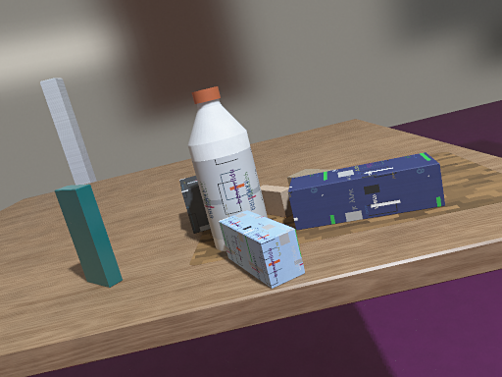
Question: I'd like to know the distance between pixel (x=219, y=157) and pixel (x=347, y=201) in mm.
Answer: 154

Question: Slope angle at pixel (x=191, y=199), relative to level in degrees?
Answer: 90

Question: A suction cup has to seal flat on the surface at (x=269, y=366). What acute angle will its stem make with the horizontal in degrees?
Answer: 90

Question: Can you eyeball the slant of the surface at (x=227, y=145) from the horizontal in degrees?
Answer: 90

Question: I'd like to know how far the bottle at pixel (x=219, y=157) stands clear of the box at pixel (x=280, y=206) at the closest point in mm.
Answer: 35

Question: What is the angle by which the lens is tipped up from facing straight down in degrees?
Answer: 77

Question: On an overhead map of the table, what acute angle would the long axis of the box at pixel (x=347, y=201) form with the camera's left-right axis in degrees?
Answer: 10

